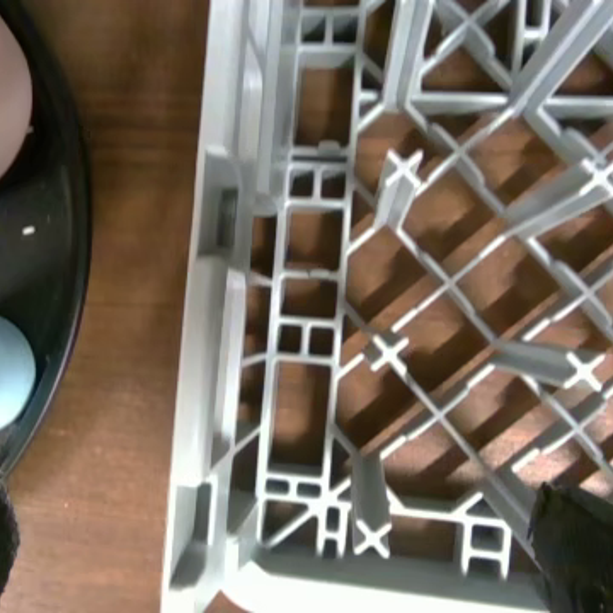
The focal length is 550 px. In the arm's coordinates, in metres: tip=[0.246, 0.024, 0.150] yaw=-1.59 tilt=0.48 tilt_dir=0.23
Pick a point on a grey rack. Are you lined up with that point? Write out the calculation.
Grey rack: at (314, 341)
Spot straight below the gripper: (320, 395)
Error right in the picture ≈ -0.002 m
Error up in the picture ≈ 0.025 m
Picture right, in the arm's axes = (cos(yaw), sin(yaw)) = (cos(-1.59), sin(-1.59)) = (-0.019, -1.000)
Picture up, in the arm's axes = (-sin(yaw), cos(yaw)) = (1.000, -0.019)
Move = error right × picture right + error up × picture up = -0.002 × (-0.019, -1.000) + 0.025 × (1.000, -0.019) = (0.025, 0.002) m
Goal = tip + move = (0.246, 0.024) + (0.025, 0.002) = (0.271, 0.026) m
Distance to move = √(0.025² + 0.002²) = 0.025 m
Lined up (within 0.02 m)? 0.025 ≥ 0.02, so no
